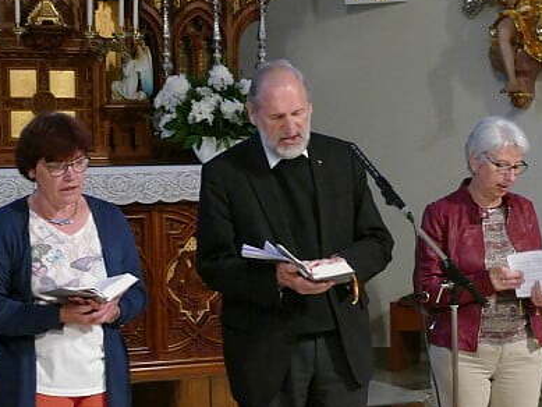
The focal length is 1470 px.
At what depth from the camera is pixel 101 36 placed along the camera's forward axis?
7.39 metres

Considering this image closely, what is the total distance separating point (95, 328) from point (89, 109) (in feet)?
10.7

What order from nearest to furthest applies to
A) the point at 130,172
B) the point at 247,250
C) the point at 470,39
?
the point at 247,250
the point at 130,172
the point at 470,39

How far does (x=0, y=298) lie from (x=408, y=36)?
4822mm

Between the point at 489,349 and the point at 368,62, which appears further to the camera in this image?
the point at 368,62

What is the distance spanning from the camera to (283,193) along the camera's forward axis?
4534 millimetres

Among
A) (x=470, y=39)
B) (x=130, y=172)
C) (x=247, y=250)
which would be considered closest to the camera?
(x=247, y=250)

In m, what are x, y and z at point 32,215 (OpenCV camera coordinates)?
(-0.72, 0.04, 4.41)

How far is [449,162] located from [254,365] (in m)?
4.40

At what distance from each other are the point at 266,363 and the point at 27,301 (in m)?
0.74

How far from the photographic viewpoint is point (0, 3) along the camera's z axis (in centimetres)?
719

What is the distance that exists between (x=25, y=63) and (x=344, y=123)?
217cm

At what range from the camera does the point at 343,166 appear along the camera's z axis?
460 centimetres

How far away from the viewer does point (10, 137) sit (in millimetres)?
7292

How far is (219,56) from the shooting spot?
7.38 metres

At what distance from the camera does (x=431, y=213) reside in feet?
16.1

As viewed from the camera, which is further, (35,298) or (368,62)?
(368,62)

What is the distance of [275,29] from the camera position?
880cm

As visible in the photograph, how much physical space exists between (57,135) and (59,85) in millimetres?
3247

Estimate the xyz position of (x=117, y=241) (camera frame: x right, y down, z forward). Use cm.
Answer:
(-47, 12, 445)

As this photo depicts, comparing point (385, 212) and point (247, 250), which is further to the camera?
point (385, 212)

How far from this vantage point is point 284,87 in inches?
171

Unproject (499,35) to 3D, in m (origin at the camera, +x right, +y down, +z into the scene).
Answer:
(1.28, -0.94, 8.28)
